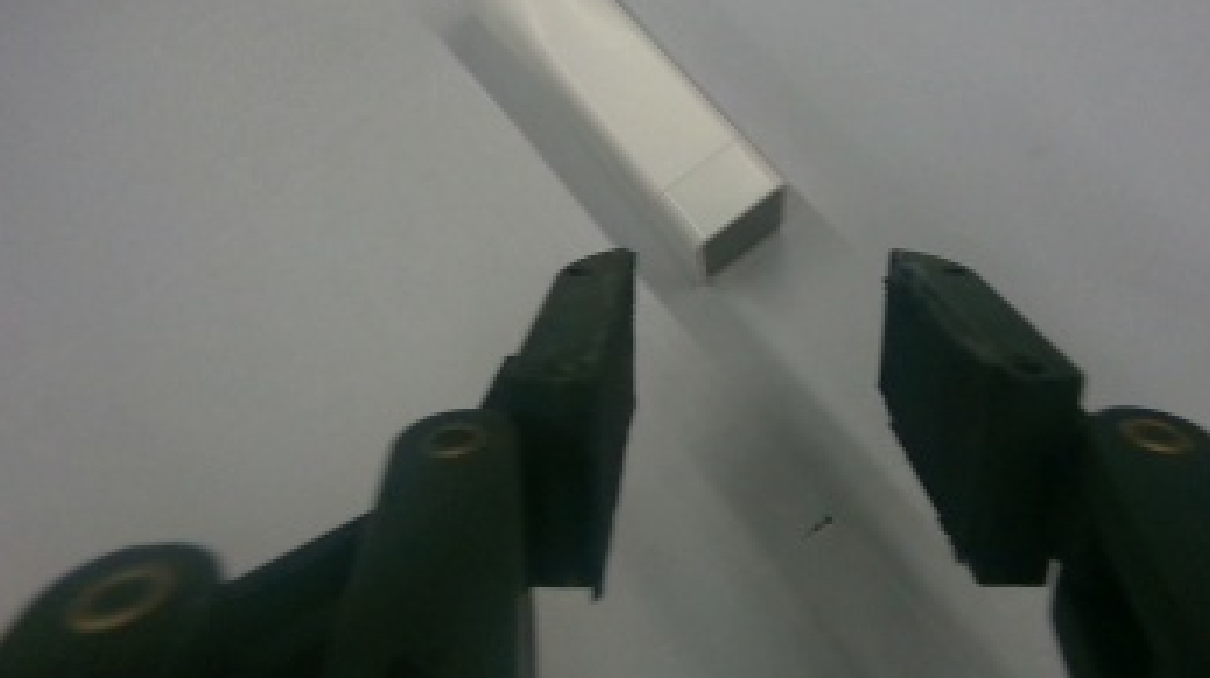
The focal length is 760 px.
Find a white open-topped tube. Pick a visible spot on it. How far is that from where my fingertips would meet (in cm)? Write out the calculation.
Where the fingertips would meet: pixel (754, 326), depth ~ 11.2 cm
White open-topped tube: pixel (708, 186), depth ~ 13.5 cm
Ahead = object depth - fingertip depth = 13.5 - 11.2 = 2.3 cm
Right of the fingertips ~ -0.6 cm
Down from the fingertips ~ -2.3 cm
Total distance = sqrt(ahead**2 + right**2 + down**2) = sqrt(2.3**2 + (-0.6)**2 + (-2.3)**2) = 3.3 cm
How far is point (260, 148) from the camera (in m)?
0.162
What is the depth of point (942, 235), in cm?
14.1
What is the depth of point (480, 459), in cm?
6.7
